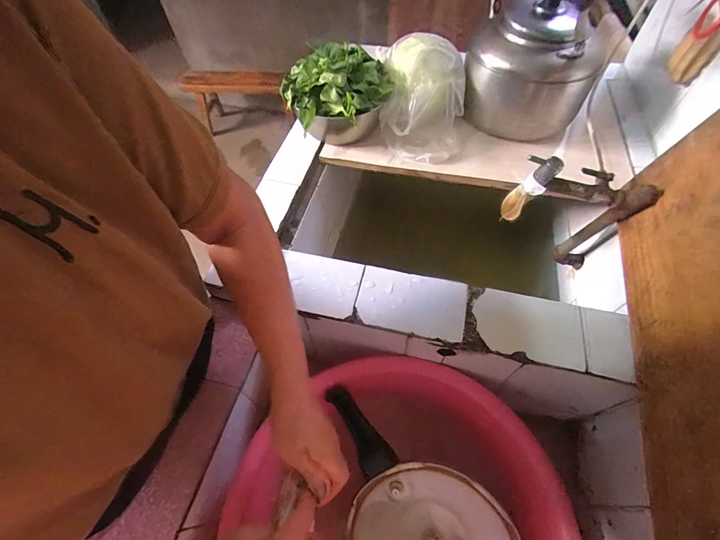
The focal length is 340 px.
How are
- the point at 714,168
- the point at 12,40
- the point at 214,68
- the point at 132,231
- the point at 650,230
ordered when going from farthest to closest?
the point at 214,68 > the point at 650,230 > the point at 714,168 > the point at 132,231 > the point at 12,40

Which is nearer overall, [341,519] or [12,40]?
[12,40]

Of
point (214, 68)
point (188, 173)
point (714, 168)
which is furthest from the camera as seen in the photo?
point (214, 68)

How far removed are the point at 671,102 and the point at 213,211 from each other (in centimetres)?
77.9

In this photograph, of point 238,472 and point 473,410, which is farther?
point 473,410

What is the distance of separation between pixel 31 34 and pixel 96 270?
12.4 centimetres

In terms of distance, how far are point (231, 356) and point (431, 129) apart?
20.30 inches

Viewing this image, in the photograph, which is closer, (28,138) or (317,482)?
(28,138)

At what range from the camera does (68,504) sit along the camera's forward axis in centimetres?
23.8

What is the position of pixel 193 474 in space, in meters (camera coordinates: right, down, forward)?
(-0.196, 0.240, 0.400)

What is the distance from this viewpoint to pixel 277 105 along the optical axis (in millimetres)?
2025

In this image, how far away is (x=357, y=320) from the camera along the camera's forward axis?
47.7 cm

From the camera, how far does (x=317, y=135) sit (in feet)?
2.13

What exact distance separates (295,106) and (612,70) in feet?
2.49

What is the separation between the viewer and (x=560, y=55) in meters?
0.53

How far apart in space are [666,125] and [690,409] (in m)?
0.53

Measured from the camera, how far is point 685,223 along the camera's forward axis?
0.43m

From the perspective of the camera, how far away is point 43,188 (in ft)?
0.60

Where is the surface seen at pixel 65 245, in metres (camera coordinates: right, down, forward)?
(-0.168, -0.014, 0.195)

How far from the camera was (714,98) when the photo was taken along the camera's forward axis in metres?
0.55

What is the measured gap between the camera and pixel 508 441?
0.47 meters

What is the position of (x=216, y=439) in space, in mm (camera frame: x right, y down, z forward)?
(-179, 212, 426)

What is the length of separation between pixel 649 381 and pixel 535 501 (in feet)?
0.68
